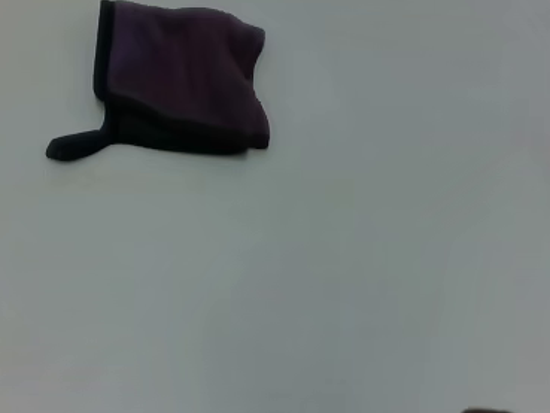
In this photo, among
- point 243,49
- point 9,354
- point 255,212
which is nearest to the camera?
point 9,354

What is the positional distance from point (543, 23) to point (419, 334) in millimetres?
278

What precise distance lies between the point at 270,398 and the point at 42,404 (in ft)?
0.407

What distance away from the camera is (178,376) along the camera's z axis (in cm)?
49.9

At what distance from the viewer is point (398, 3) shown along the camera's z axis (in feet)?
2.219

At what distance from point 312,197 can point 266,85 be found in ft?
0.312

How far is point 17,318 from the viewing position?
0.509 m

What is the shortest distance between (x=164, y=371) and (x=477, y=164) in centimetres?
24.8

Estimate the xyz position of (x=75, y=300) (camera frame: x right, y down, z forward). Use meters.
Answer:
(-0.116, 0.055, 0.519)

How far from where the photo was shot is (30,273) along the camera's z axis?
0.525 meters

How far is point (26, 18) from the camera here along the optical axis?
0.636 meters

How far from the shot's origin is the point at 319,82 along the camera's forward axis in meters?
0.628

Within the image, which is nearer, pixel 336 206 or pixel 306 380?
pixel 306 380

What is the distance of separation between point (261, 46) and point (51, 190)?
0.591ft

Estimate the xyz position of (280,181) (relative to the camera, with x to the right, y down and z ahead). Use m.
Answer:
(0.004, -0.016, 0.579)

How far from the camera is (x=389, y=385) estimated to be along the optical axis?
1.670 ft

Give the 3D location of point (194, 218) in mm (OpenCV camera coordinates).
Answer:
(-50, 7, 558)

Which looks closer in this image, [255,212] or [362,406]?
[362,406]

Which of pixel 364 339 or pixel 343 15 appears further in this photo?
pixel 343 15

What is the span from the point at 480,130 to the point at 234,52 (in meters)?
0.173

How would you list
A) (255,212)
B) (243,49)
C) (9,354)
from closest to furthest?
(9,354)
(255,212)
(243,49)

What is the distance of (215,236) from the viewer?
55.2cm

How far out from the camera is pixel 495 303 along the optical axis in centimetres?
54.5
